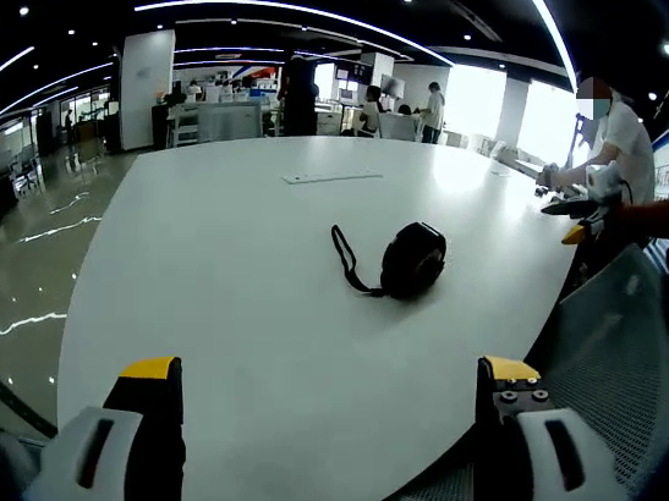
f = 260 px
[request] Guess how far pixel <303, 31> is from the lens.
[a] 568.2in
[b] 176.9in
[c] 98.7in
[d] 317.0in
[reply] b
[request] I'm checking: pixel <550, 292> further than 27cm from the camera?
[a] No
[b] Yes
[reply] b
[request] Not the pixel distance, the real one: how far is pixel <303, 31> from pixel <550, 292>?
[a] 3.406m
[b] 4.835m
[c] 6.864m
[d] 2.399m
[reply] c
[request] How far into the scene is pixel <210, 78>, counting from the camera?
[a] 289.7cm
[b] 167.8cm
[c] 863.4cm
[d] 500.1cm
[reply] d
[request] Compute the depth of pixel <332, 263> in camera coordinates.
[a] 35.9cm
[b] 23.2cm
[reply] a
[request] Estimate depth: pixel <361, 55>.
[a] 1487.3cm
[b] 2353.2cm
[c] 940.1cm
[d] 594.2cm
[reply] d
